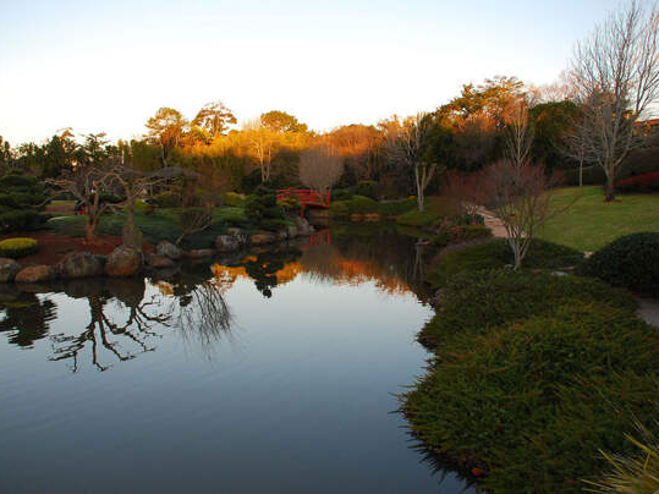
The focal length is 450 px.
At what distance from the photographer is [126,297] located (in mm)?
11937

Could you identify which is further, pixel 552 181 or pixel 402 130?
pixel 402 130

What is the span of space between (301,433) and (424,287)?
8675 mm

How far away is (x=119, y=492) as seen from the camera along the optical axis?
427cm

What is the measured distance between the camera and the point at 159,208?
24.4 meters

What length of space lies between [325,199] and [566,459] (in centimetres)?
3554

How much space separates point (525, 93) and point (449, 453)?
135 ft

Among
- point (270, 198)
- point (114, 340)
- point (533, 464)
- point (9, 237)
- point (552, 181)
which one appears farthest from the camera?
point (270, 198)

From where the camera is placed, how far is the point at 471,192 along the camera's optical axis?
908 inches

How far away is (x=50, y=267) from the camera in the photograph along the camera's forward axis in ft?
45.3

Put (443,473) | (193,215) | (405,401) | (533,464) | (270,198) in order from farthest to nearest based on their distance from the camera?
(270,198) → (193,215) → (405,401) → (443,473) → (533,464)

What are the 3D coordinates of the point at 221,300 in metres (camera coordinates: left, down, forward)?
(2.91, 1.43, 11.94)

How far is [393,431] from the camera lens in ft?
17.9

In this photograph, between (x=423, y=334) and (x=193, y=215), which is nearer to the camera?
(x=423, y=334)

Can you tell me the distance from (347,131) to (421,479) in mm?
48797

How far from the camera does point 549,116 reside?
116 feet

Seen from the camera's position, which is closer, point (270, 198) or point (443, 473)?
point (443, 473)

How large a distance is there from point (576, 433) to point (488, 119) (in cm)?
3913

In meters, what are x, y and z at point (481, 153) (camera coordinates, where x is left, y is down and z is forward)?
(-12.22, -7.57, 36.37)

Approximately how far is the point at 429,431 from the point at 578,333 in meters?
1.93

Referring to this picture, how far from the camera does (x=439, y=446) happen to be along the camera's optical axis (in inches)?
195

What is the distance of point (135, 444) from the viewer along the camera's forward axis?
5077mm

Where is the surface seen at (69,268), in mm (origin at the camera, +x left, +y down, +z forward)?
(8292, 678, 13934)
